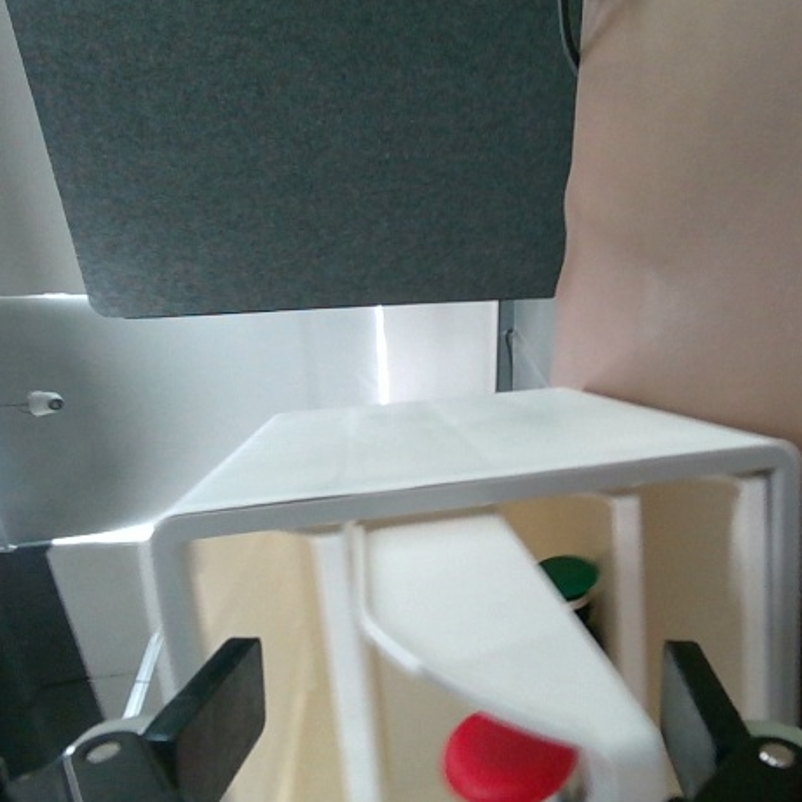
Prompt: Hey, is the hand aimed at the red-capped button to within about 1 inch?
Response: No

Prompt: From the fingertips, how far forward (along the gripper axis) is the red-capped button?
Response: 1.2 inches

